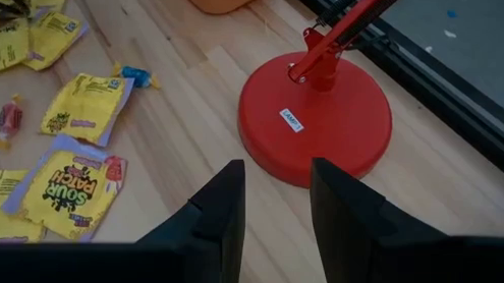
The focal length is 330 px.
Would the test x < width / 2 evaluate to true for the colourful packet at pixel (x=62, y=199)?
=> yes
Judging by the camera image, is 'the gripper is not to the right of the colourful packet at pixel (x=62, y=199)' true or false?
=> false
